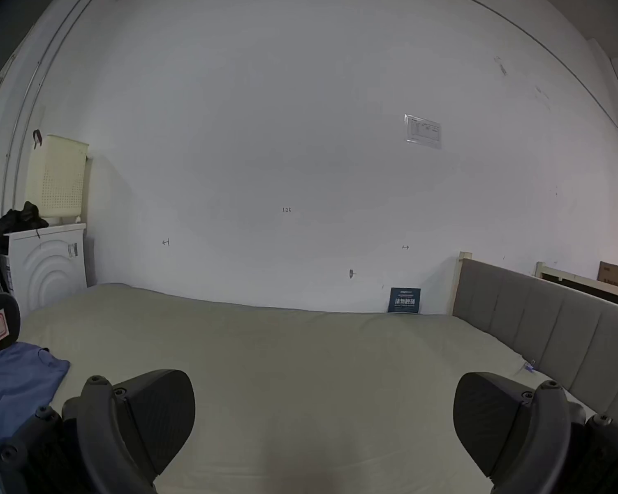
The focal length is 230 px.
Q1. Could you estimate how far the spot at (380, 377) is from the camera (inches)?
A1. 22.0 inches.

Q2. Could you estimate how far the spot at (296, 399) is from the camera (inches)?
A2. 18.5 inches.

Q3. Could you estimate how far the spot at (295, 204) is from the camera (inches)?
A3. 43.2 inches.

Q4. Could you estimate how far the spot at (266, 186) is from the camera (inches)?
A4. 42.7 inches.

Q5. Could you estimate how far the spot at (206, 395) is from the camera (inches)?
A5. 17.4 inches.

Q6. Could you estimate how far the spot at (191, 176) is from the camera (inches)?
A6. 42.2 inches.

